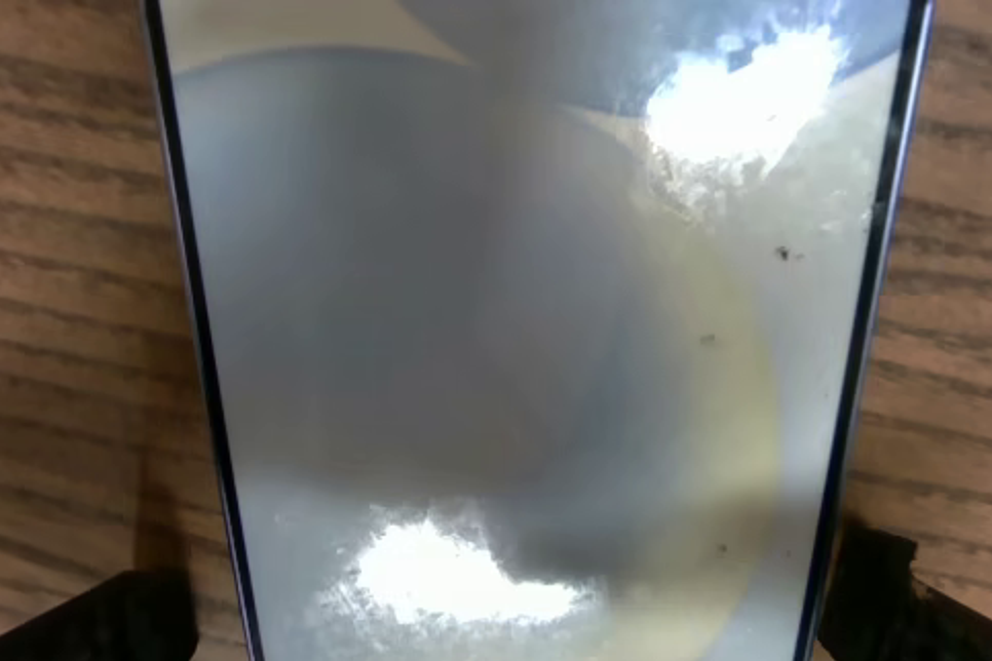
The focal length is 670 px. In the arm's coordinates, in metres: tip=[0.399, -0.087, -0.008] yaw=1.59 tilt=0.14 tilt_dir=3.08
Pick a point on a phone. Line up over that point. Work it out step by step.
Phone: pixel (537, 204)
Spot straight below the gripper: (479, 607)
Error right in the image ≈ 0.005 m
Error up in the image ≈ 0.057 m
Image right, in the arm's axes = (cos(yaw), sin(yaw)) = (cos(1.59), sin(1.59)) = (-0.019, 1.000)
Image up, in the arm's axes = (-sin(yaw), cos(yaw)) = (-1.000, -0.019)
Move = error right × image right + error up × image up = 0.005 × (-0.019, 1.000) + 0.057 × (-1.000, -0.019) = (-0.057, 0.004) m
Goal = tip + move = (0.399, -0.087) + (-0.057, 0.004) = (0.342, -0.083) m
Length of the move = √((-0.057)² + 0.004²) = 0.057 m
Lined up to begin with (within 0.02 m)? 0.057 ≥ 0.02, so no
